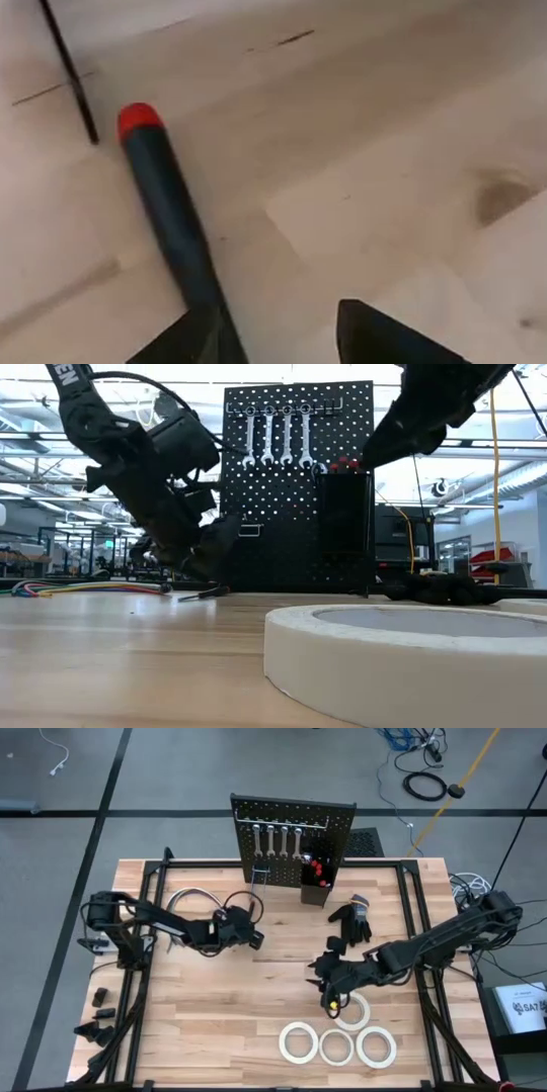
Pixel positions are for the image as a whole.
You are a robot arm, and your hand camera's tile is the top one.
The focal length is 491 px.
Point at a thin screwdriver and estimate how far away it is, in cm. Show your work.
Pixel: (177, 236)
Edges: (182, 295), (219, 282)
Size in the image = sqrt((219 - 182)**2 + (295 - 282)**2) = 39 px
Real size ~ 1.0 cm
Depth = focal length * real size / size in the image = 491 * 1.0 / 39 = 12.6 cm
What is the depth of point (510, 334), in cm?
13.5
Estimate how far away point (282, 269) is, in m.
0.139
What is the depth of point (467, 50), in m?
0.192
